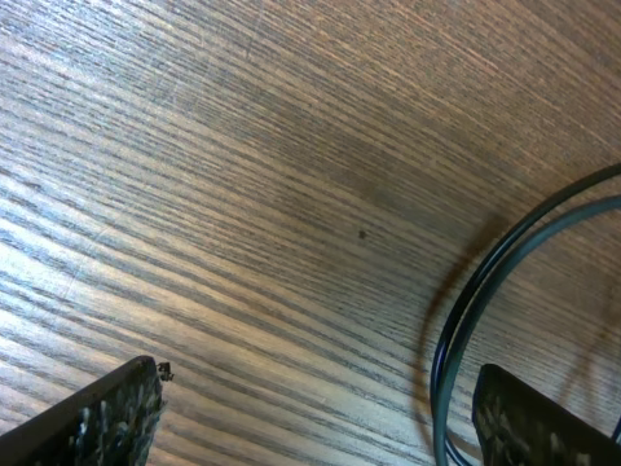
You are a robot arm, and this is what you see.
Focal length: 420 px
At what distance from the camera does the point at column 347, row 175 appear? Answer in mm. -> 119 millimeters
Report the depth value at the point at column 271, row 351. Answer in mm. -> 132 millimeters
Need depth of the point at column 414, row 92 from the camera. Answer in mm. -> 115 millimeters
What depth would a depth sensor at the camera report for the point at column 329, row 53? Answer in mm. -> 110 millimeters
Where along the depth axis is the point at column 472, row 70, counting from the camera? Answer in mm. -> 115 millimeters
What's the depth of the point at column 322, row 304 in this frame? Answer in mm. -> 130 millimeters
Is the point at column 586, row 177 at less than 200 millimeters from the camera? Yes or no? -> yes
